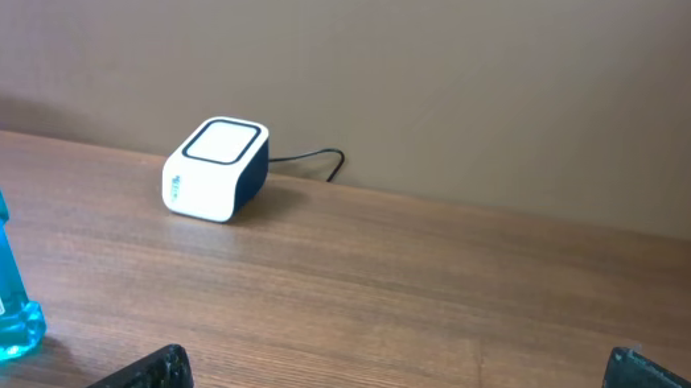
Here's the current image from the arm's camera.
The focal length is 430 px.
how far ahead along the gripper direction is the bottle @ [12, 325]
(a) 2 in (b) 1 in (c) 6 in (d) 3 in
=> c
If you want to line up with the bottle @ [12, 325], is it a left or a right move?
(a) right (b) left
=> b
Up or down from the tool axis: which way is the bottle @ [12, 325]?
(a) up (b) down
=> b
